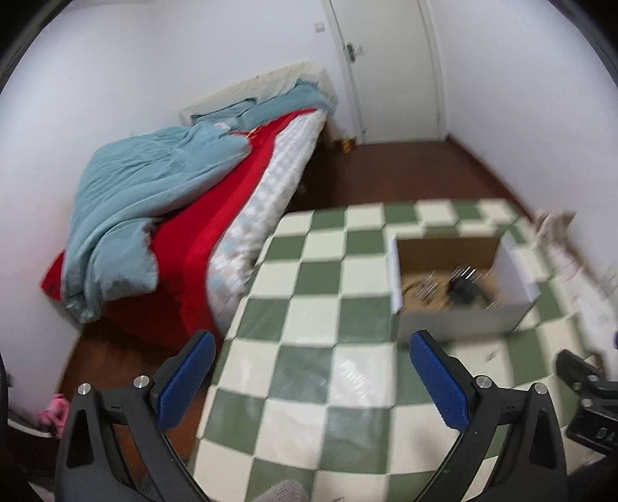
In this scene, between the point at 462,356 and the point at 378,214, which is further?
the point at 378,214

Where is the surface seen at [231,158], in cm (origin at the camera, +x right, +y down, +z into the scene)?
(-28.3, -36.7, 75.2)

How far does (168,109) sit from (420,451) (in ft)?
9.777

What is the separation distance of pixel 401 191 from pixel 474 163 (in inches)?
31.82

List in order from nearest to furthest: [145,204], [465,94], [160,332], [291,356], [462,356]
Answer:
[462,356], [291,356], [145,204], [160,332], [465,94]

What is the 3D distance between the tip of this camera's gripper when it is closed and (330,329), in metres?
0.186

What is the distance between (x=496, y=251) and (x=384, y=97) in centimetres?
212.8

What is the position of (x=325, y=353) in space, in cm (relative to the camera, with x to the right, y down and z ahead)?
(1.7, 11.6, 28.2)

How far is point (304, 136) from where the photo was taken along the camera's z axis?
43.30 inches

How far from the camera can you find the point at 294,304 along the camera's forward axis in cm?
35.2

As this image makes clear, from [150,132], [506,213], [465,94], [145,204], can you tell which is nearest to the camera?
[506,213]

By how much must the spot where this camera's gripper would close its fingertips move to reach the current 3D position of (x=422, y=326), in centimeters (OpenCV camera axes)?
(12.3, 3.6, 10.3)

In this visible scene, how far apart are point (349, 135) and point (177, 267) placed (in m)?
2.170

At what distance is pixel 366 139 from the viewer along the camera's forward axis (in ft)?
6.797

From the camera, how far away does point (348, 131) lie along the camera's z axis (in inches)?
80.32

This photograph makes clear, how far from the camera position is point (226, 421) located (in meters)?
0.233

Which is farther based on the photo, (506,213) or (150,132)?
(150,132)

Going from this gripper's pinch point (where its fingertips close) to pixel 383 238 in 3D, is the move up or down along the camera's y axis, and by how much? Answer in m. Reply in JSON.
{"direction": "up", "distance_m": 0.077}

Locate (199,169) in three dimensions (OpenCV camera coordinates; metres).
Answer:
(-0.362, -0.297, 0.662)

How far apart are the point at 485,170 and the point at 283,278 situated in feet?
5.633

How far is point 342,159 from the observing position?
191.1 centimetres

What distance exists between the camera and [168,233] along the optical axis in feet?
1.676

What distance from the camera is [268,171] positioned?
0.744m

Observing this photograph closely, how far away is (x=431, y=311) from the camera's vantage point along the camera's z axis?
0.214 meters

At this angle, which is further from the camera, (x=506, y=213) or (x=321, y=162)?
(x=321, y=162)

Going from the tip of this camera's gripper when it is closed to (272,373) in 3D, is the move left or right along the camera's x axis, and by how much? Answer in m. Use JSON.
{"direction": "left", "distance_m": 0.050}

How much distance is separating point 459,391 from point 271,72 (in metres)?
2.440
